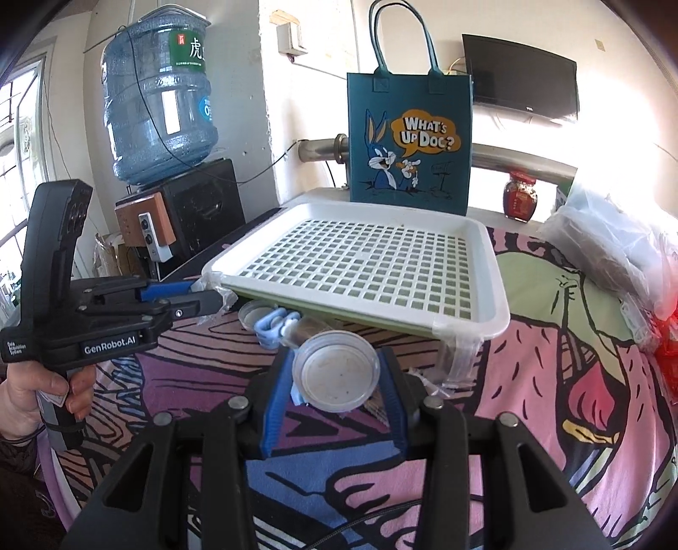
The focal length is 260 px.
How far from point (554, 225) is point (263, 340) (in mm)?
475

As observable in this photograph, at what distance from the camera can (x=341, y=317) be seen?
0.715ft

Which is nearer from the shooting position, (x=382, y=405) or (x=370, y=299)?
(x=382, y=405)

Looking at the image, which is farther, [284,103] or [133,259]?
[133,259]

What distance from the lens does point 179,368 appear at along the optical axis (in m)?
0.200

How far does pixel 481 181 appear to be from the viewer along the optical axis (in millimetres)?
1300

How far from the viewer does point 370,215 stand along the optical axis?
403mm

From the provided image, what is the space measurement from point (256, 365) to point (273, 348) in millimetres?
22

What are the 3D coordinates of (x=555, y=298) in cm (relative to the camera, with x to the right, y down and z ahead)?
(26.8, 1.5, 23.4)

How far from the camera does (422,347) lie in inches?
8.24

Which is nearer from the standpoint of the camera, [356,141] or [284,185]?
[356,141]

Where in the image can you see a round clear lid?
(336, 371)

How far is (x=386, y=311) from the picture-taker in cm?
19.4

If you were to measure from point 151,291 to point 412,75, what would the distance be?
1.816 ft

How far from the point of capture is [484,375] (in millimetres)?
175

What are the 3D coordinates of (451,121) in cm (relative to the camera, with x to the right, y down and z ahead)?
(21.9, -31.4, 38.7)

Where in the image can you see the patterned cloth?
[551, 381]

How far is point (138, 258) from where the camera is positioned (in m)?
0.502

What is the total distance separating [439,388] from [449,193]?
1.394 ft
